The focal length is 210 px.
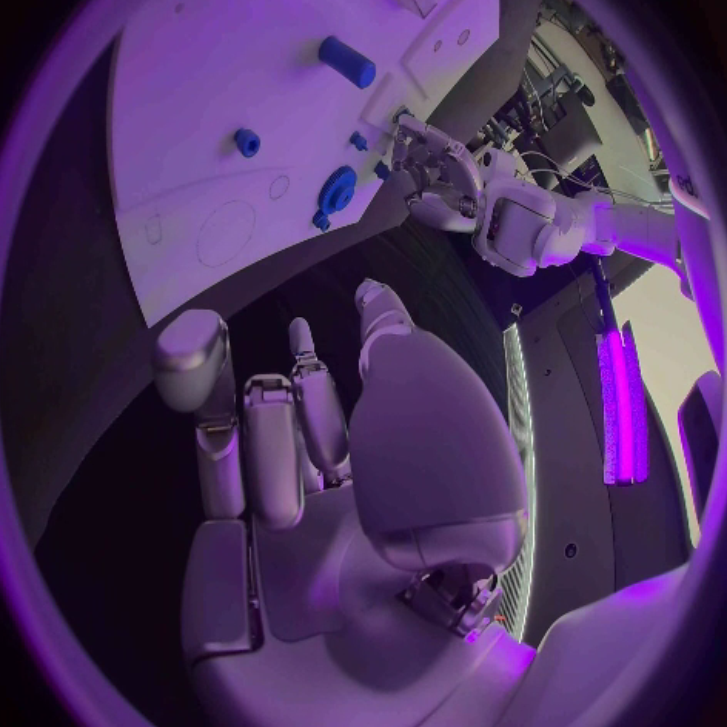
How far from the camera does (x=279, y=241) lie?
0.233m

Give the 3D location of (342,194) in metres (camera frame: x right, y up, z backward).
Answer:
(-0.026, 0.173, -0.232)

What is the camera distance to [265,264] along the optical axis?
0.259 meters

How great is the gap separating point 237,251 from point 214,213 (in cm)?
6.1

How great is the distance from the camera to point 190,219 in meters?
0.105

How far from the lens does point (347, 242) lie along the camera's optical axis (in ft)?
1.547

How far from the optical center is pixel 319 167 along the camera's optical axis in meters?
0.183

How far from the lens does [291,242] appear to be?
0.261 m

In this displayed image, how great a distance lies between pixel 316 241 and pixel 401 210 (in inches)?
16.13

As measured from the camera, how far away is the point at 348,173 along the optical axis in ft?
0.712

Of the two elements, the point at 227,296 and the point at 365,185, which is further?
the point at 365,185

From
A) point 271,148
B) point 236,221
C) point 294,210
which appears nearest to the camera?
point 271,148

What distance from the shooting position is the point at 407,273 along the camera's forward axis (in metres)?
1.500

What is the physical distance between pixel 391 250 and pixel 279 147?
1.451m

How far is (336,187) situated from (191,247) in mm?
173

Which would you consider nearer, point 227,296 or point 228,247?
point 228,247

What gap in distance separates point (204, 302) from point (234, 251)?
6.6 cm

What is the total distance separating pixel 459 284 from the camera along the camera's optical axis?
6.530 feet

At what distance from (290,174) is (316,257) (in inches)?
9.20

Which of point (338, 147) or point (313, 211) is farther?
point (313, 211)

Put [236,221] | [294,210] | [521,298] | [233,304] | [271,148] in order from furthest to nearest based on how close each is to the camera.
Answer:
[521,298] > [233,304] > [294,210] > [236,221] > [271,148]

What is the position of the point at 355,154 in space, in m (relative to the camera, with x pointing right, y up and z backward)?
(-0.009, 0.208, -0.208)

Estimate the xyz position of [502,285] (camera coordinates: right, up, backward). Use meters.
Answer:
(1.711, 0.764, -2.147)
